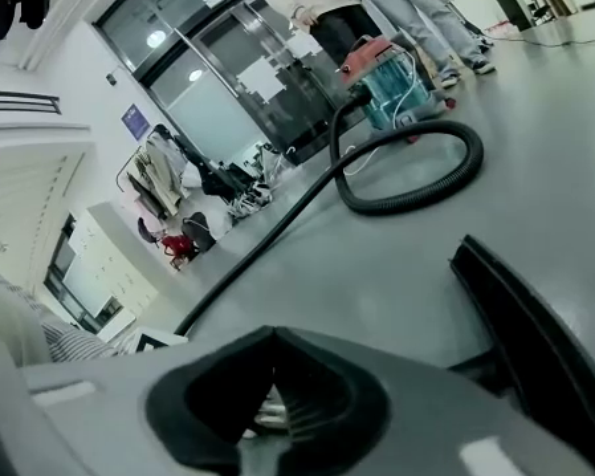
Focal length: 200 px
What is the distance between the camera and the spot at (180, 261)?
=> Around 2.27 metres
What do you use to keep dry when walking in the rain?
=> An umbrella
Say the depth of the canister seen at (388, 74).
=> Around 0.61 metres
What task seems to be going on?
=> Someone seems to be vacuuming the floor using a hand-held or robot gripper.
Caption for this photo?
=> Gripper's view of a vacuum indoors
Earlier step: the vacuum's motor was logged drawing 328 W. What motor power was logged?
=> 328 W
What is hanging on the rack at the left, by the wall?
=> Clothes
